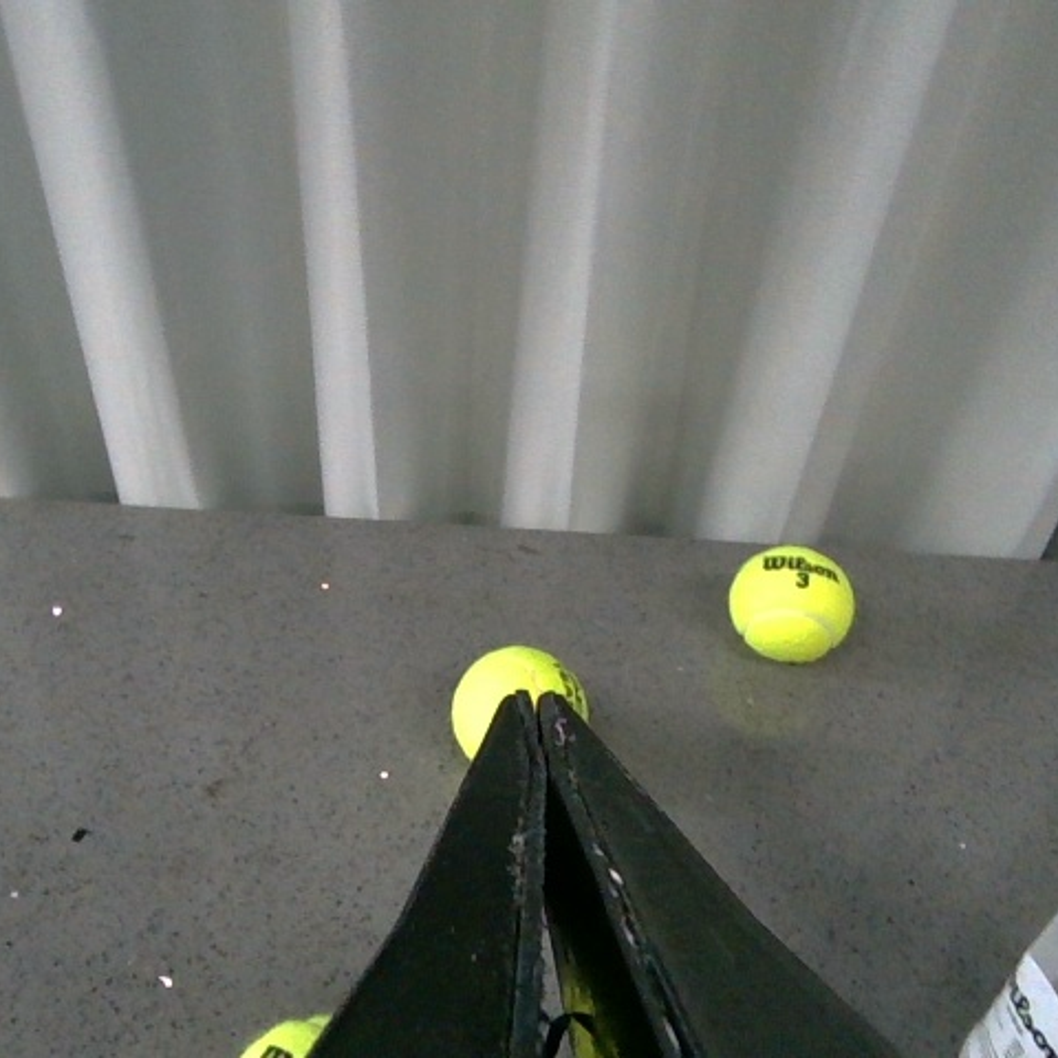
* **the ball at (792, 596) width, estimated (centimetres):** 6.9
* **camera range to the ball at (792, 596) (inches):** 19.8
